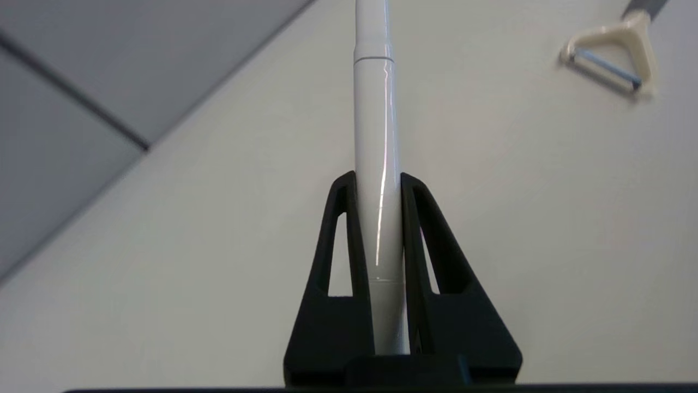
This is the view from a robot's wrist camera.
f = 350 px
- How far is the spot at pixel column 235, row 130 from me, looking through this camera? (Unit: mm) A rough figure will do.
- The camera is separated from the spot at pixel column 235, row 130 by 262 mm.
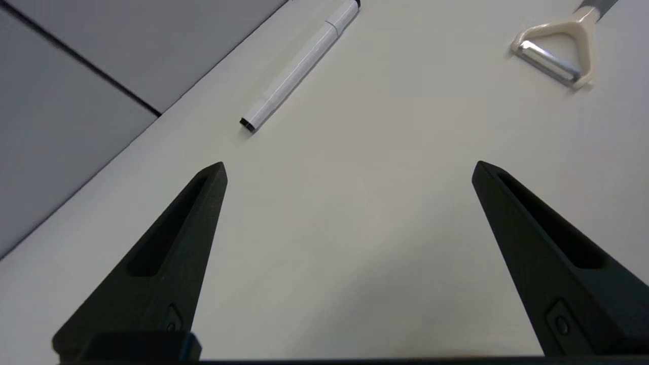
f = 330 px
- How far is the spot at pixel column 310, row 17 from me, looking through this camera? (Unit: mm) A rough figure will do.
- The camera is separated from the spot at pixel column 310, row 17 by 309 mm.
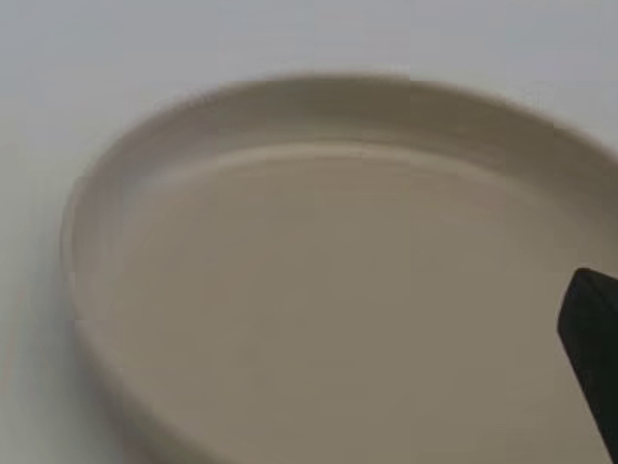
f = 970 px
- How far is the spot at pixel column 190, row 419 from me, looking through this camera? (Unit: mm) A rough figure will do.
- The camera is separated from the spot at pixel column 190, row 419 by 281 mm.
